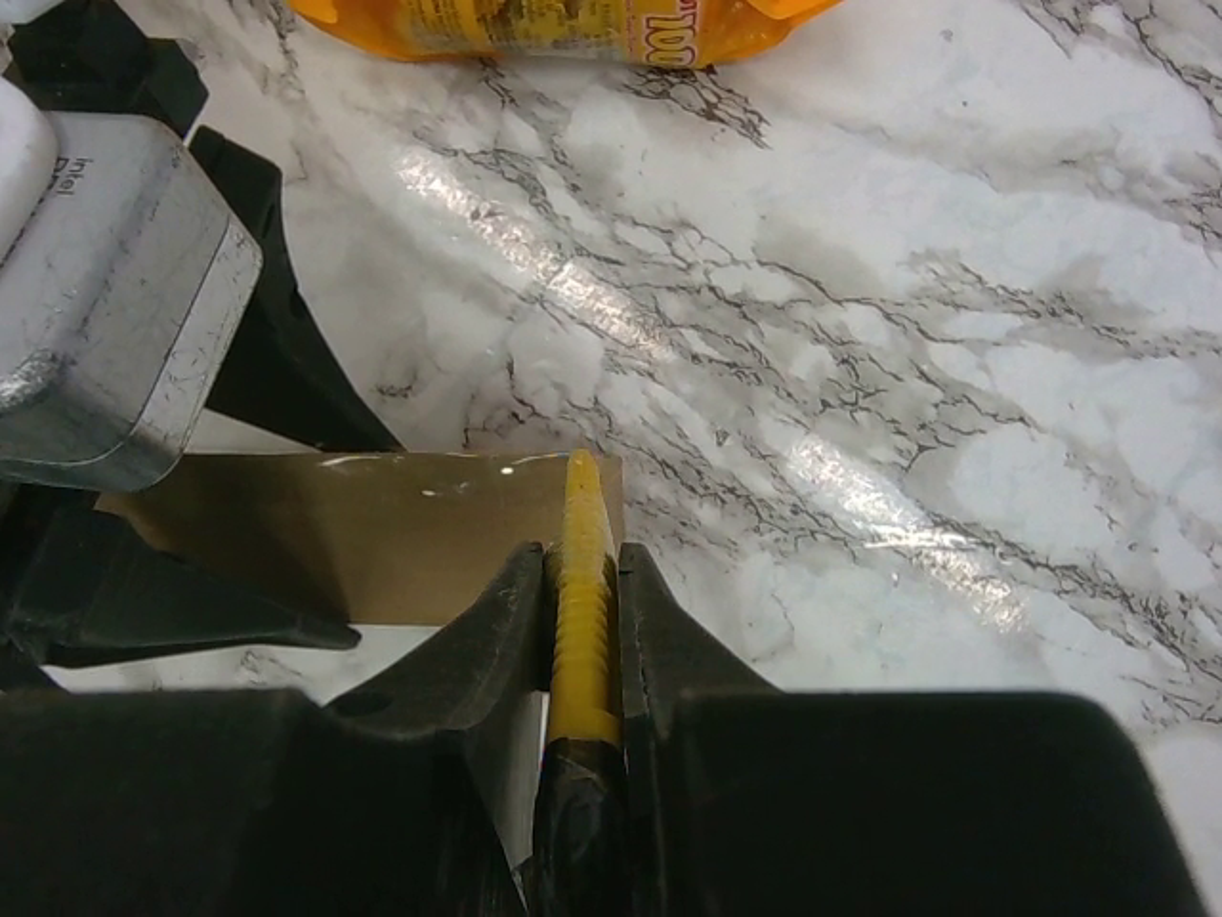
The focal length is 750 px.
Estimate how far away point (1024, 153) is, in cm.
29.0
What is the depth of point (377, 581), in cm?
21.9
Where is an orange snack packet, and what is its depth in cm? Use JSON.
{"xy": [659, 33], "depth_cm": 26.7}
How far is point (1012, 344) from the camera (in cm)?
29.3
